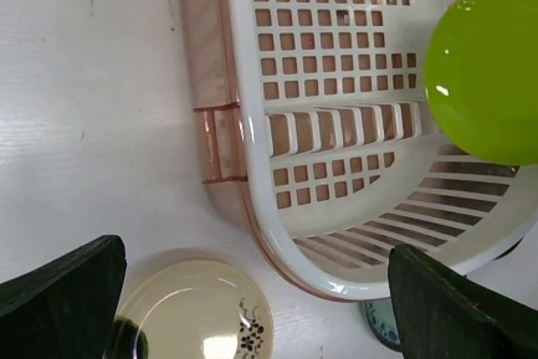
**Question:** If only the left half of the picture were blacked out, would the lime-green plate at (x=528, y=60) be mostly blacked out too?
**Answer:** No

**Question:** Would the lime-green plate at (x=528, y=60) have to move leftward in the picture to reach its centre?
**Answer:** Yes

